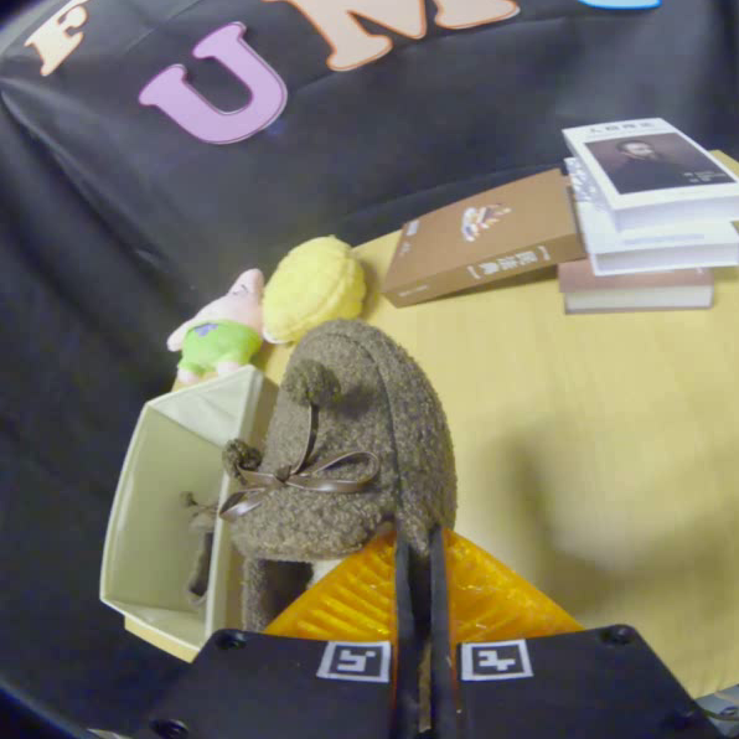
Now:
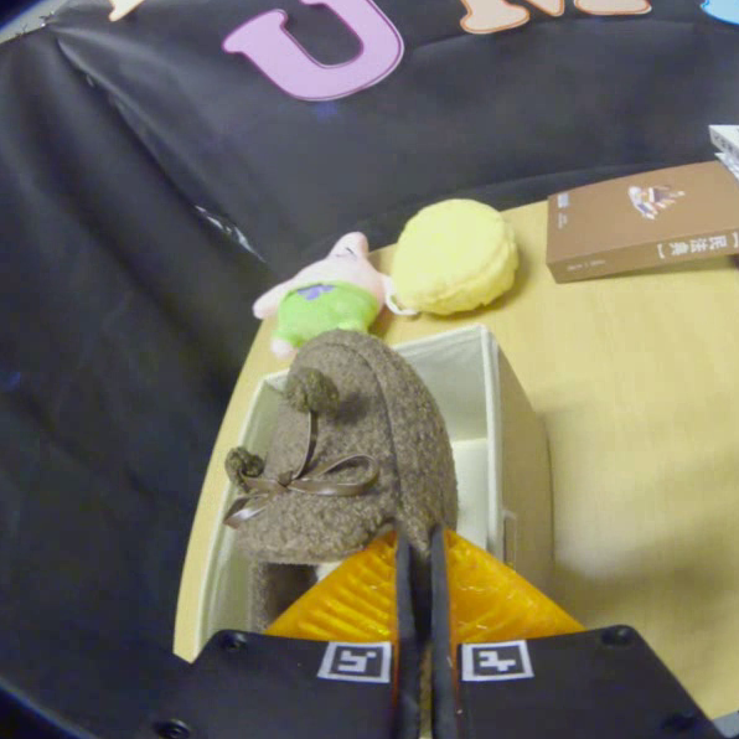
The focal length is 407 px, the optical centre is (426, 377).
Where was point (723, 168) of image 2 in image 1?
[563, 174]
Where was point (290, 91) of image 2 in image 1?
[199, 136]
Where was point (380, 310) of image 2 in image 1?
[260, 341]
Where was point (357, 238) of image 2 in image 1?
[253, 274]
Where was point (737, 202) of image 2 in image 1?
[555, 213]
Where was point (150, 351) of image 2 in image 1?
[99, 379]
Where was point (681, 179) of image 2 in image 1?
[513, 194]
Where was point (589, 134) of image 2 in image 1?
[460, 152]
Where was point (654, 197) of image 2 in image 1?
[482, 218]
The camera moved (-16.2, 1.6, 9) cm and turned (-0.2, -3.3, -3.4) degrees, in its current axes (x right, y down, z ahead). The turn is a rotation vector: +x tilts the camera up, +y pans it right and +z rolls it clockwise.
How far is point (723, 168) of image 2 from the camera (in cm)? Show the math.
Match in image 1: (563, 174)
Lens distortion: too large to triangulate
Estimated depth ≈ 35.5 cm
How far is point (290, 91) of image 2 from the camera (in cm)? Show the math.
Match in image 1: (199, 136)
Lens distortion: too large to triangulate
Estimated depth ≈ 55.1 cm
